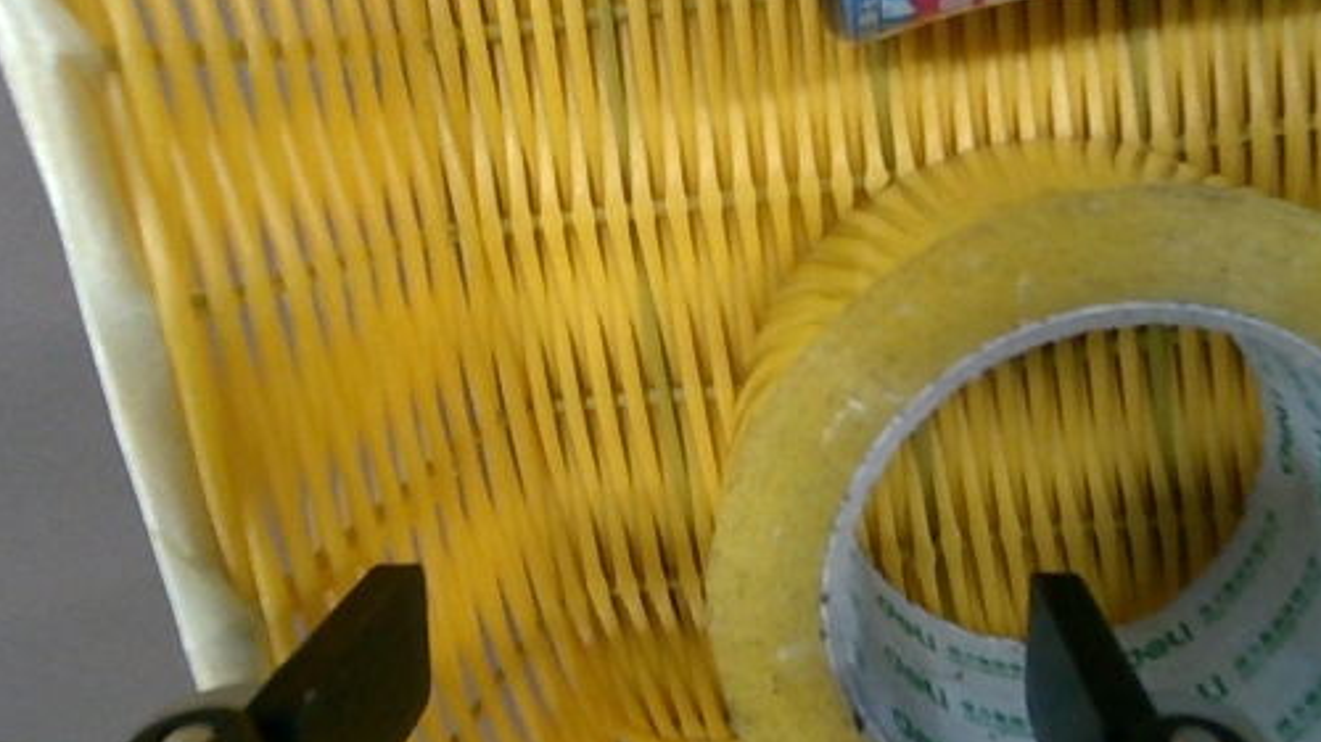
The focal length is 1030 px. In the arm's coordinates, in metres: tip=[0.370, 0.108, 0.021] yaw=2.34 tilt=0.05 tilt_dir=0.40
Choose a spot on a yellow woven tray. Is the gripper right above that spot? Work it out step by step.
Yellow woven tray: pixel (426, 114)
Spot straight below the gripper: (737, 595)
Error right in the image ≈ -0.049 m
Error up in the image ≈ 0.077 m
Image right, in the arm's axes = (cos(yaw), sin(yaw)) = (cos(2.34), sin(2.34)) = (-0.696, 0.718)
Image up, in the arm's axes = (-sin(yaw), cos(yaw)) = (-0.718, -0.696)
Move = error right × image right + error up × image up = -0.049 × (-0.696, 0.718) + 0.077 × (-0.718, -0.696) = (-0.021, -0.089) m
Target = tip + move = (0.370, 0.108) + (-0.021, -0.089) = (0.349, 0.019) m
Length of the move = √((-0.021)² + (-0.089)²) = 0.091 m
Lined up (within 0.02 m)? 0.091 ≥ 0.02, so no
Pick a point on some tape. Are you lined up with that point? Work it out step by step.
Tape: pixel (1113, 302)
Spot straight below the gripper: (737, 595)
Error right in the image ≈ 0.049 m
Error up in the image ≈ 0.055 m
Image right, in the arm's axes = (cos(yaw), sin(yaw)) = (cos(2.34), sin(2.34)) = (-0.696, 0.718)
Image up, in the arm's axes = (-sin(yaw), cos(yaw)) = (-0.718, -0.696)
Move = error right × image right + error up × image up = 0.049 × (-0.696, 0.718) + 0.055 × (-0.718, -0.696) = (-0.074, -0.003) m
Target = tip + move = (0.370, 0.108) + (-0.074, -0.003) = (0.296, 0.105) m
Length of the move = √((-0.074)² + (-0.003)²) = 0.074 m
Lined up (within 0.02 m)? 0.074 ≥ 0.02, so no
